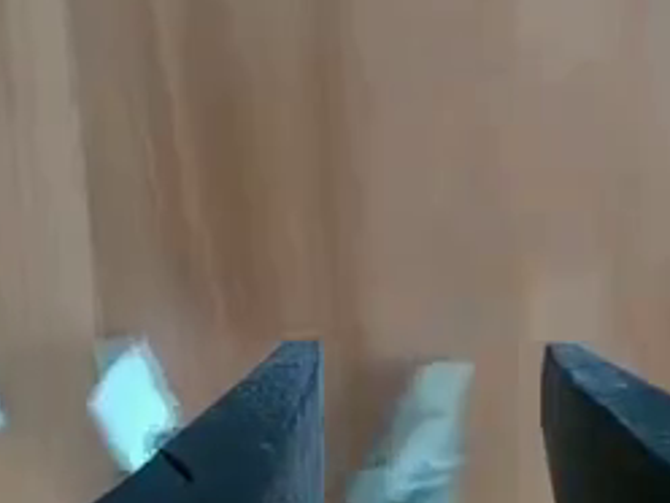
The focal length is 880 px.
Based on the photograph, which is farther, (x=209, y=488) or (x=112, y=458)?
(x=112, y=458)

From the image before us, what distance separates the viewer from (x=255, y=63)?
0.563 ft

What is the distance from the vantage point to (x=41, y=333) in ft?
0.577

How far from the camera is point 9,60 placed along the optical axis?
16.8 centimetres

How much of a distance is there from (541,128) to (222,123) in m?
0.064

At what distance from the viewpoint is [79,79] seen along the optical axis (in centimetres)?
16.9

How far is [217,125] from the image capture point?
17.3 cm

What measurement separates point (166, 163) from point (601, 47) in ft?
0.297

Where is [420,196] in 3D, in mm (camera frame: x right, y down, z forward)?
(17, -11, 178)

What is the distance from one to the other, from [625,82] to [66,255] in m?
0.118

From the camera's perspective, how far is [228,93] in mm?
172

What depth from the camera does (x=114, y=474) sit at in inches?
7.13

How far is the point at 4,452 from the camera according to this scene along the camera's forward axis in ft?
0.586

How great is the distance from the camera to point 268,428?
81mm

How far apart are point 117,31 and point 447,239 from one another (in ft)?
0.252

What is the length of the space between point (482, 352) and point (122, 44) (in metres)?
0.095

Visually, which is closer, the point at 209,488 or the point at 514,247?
the point at 209,488

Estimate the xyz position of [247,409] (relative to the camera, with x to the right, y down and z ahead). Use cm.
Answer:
(-0.8, 1.5, 8.6)

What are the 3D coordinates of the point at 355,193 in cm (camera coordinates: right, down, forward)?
(0.4, -1.2, 17.7)

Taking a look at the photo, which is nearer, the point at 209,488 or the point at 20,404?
the point at 209,488

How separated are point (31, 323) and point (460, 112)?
95 millimetres
